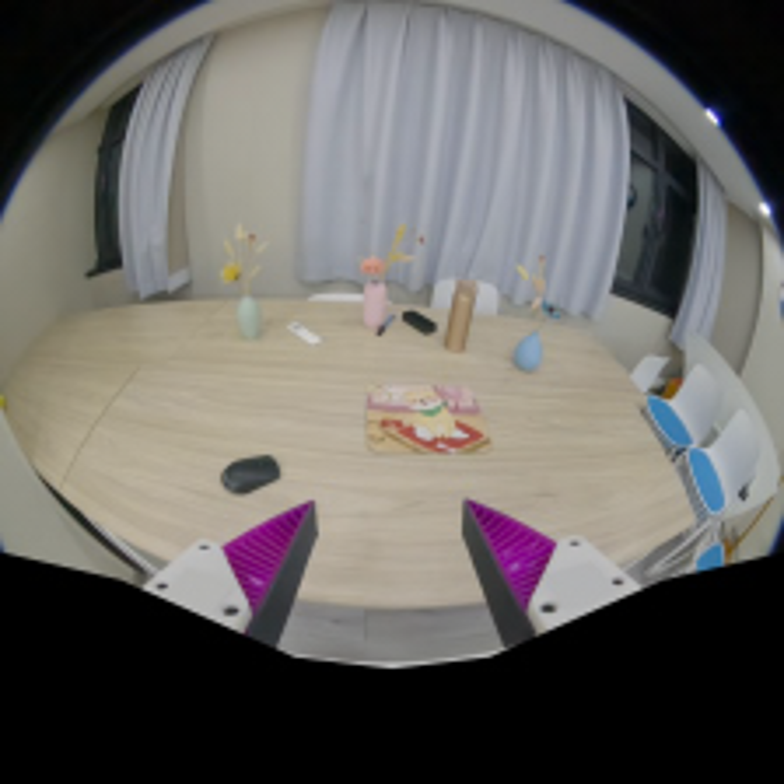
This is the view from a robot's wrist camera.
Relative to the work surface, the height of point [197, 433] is 0 centimeters.
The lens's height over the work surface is 46 centimeters.
